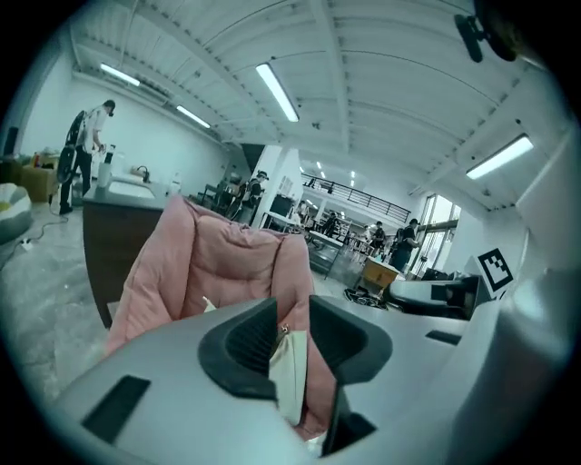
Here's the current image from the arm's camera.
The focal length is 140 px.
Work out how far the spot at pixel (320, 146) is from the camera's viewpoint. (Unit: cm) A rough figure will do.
Looks like 292 cm.
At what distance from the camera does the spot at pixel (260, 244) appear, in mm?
Looks like 569 mm.
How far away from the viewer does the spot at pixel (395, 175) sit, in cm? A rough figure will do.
About 234 cm from the camera.
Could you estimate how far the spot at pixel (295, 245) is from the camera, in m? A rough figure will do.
Its depth is about 0.64 m.
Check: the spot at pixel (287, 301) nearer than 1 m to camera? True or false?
true
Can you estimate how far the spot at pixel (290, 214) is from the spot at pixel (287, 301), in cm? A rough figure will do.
Around 305 cm, point to point.
